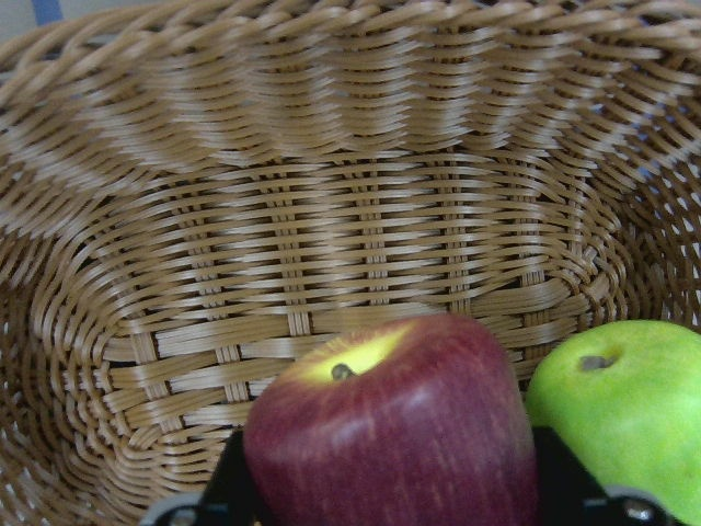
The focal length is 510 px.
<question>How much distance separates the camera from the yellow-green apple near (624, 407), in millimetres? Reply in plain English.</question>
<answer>The camera is separated from the yellow-green apple near (624, 407) by 163 mm.</answer>
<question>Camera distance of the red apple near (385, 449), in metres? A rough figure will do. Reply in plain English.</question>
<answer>The red apple near (385, 449) lies at roughly 0.12 m from the camera.</answer>
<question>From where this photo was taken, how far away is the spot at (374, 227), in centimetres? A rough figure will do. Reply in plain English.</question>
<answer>Looking through the camera, the spot at (374, 227) is about 21 cm away.</answer>
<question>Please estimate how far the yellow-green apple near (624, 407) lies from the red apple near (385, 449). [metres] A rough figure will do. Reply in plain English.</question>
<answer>distance from the yellow-green apple near (624, 407) to the red apple near (385, 449) is roughly 0.09 m</answer>
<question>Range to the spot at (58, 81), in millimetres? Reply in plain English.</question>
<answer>The spot at (58, 81) is at a depth of 138 mm.</answer>
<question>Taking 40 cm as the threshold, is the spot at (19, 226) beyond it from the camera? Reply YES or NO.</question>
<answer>NO</answer>
